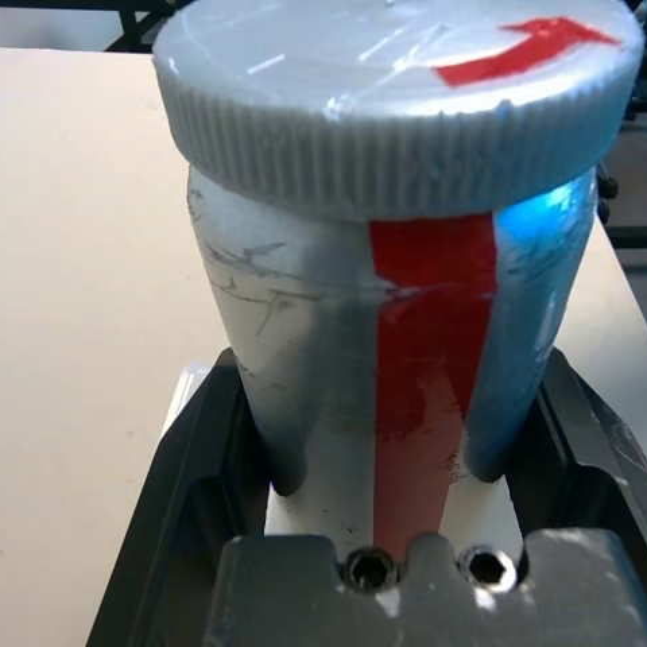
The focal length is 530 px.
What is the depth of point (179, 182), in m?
0.44
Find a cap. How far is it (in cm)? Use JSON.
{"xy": [355, 108], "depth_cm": 4.7}
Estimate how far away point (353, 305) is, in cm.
6.1
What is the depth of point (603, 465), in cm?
7.7
